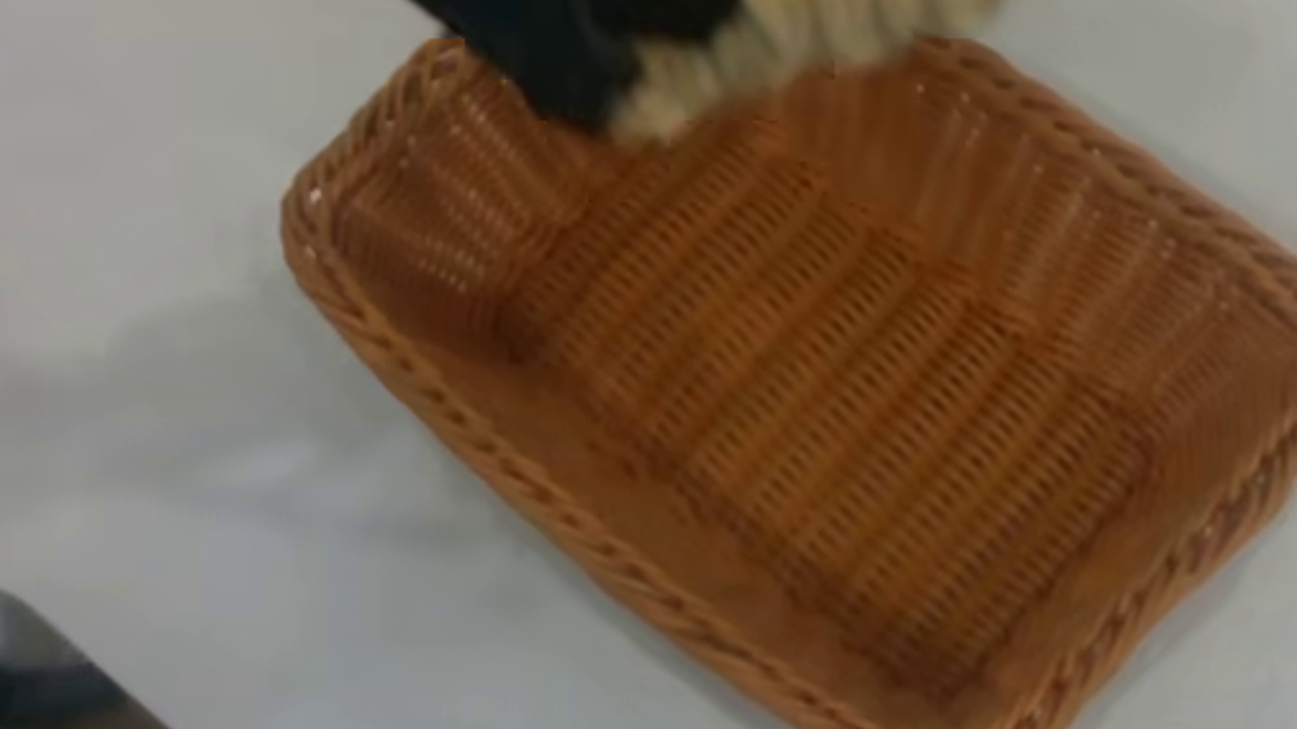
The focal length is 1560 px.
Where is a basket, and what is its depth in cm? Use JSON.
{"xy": [856, 414], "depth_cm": 54.4}
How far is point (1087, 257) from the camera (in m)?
0.513
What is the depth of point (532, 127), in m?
0.552
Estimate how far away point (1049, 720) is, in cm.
42.0
